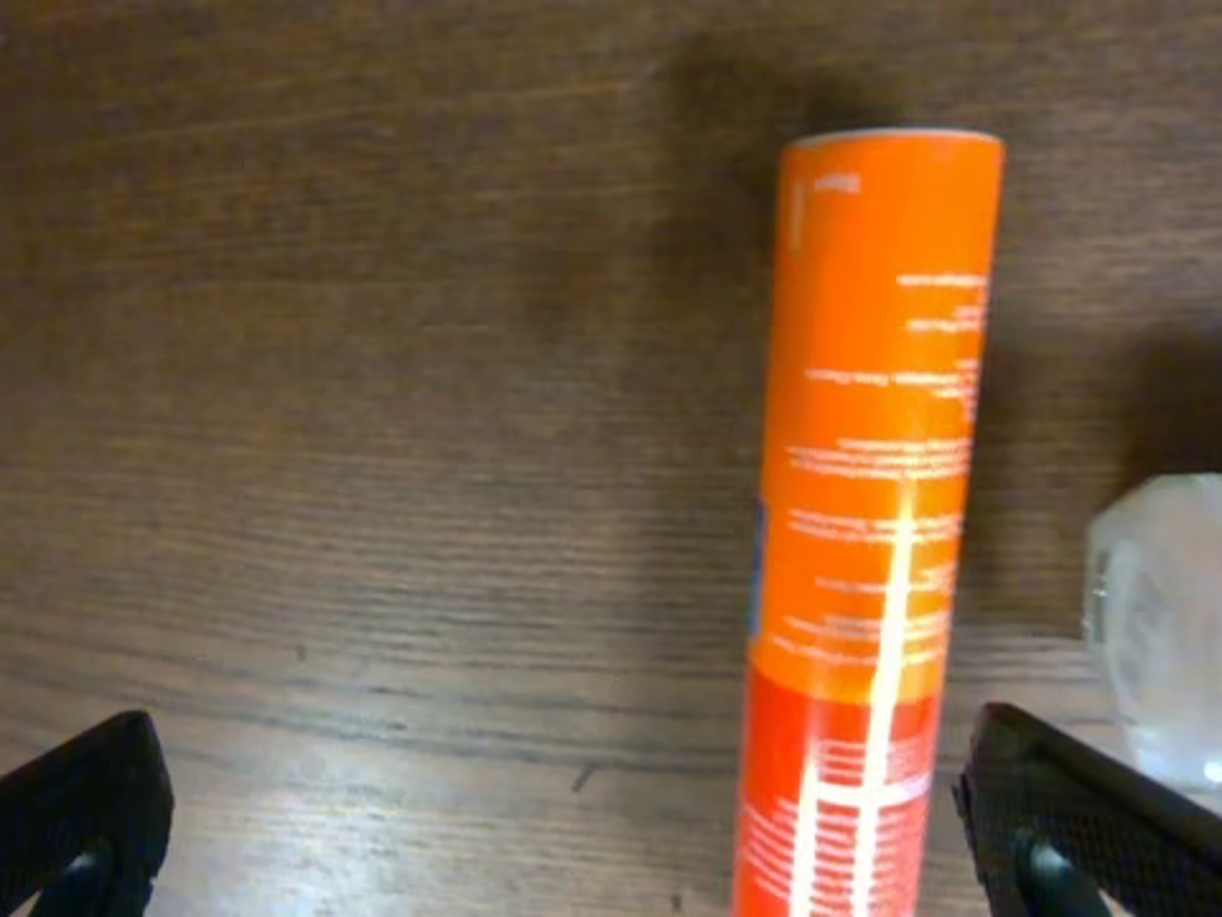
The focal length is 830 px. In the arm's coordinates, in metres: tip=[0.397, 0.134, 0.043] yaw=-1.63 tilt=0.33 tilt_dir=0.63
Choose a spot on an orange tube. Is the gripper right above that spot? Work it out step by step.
Orange tube: at (889, 192)
Going straight down, the gripper lands at: (636, 581)
Offset right in the picture ≈ 0.035 m
Offset up in the picture ≈ 0.065 m
Picture right, in the arm's axes = (cos(yaw), sin(yaw)) = (cos(-1.63), sin(-1.63)) = (-0.059, -0.998)
Picture up, in the arm's axes = (-sin(yaw), cos(yaw)) = (0.998, -0.059)
Move = offset right · picture right + offset up · picture up = 0.035 · (-0.059, -0.998) + 0.065 · (0.998, -0.059) = (0.063, -0.039) m
Goal = tip + move = (0.397, 0.134) + (0.063, -0.039) = (0.460, 0.095) m
Distance to move = √(0.063² + (-0.039)²) = 0.074 m
Lined up (within 0.02 m)? 0.074 ≥ 0.02, so no
